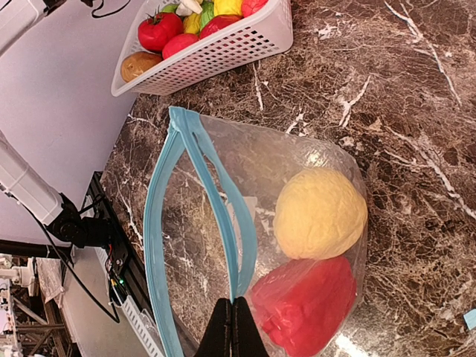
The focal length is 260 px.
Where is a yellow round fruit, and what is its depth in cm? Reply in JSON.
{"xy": [320, 222], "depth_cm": 17.1}
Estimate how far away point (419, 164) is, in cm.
19.6
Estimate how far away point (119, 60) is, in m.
0.423
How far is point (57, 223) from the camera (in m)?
0.387
